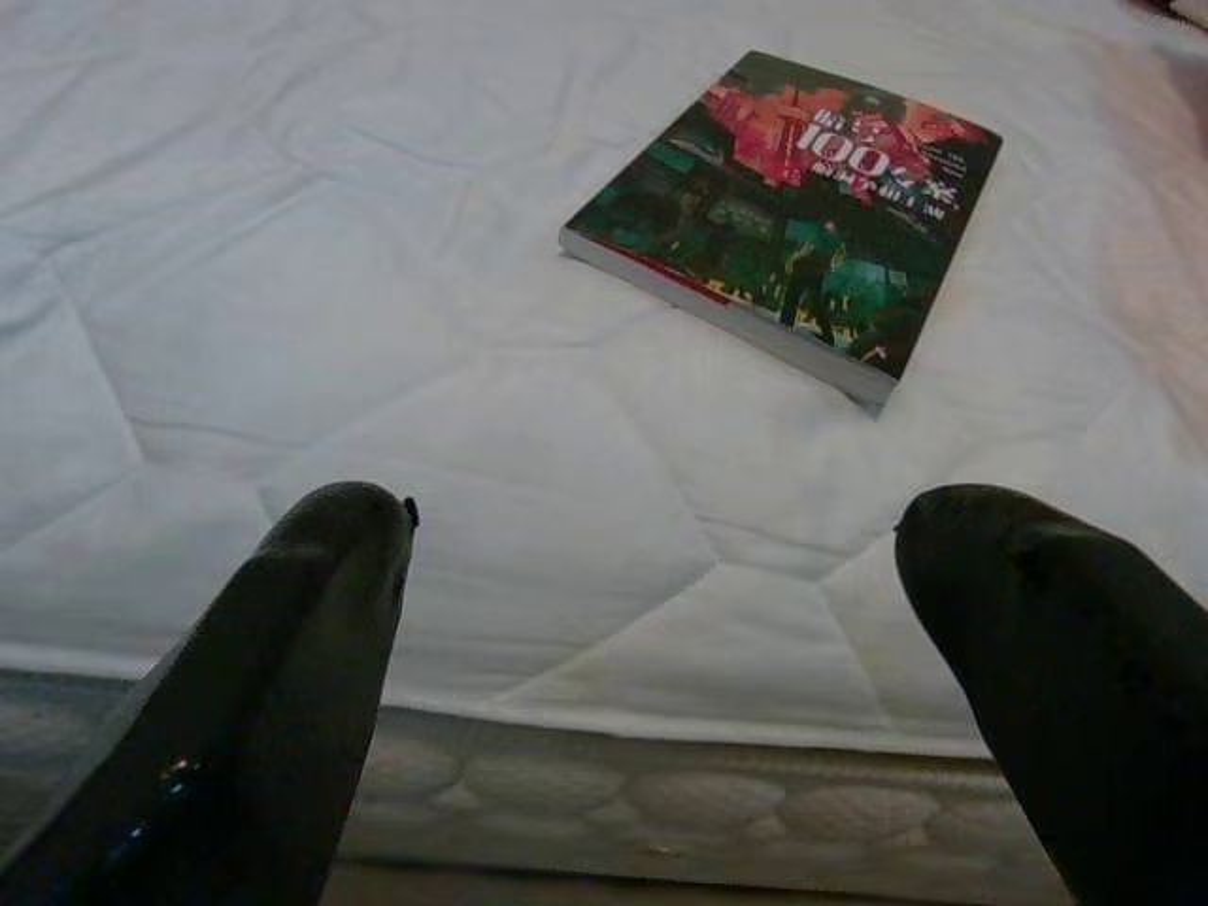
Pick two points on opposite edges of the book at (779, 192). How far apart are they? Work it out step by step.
Actual size ≈ 13.8 cm
Opposite edges: (663, 134), (943, 274)
Apparent size = √((943 − 663)² + (274 − 134)²) = 313 px
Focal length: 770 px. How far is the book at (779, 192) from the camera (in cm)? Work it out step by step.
Distance = focal length × actual size ÷ apparent size = 770 × 13.8 ÷ 313 = 33.9 cm
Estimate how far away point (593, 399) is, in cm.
27.2
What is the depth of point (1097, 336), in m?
0.328
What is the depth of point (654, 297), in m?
0.299
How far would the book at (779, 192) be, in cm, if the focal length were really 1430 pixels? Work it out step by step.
Distance = focal length × actual size ÷ apparent size = 1430 × 13.8 ÷ 313 = 63.0 cm
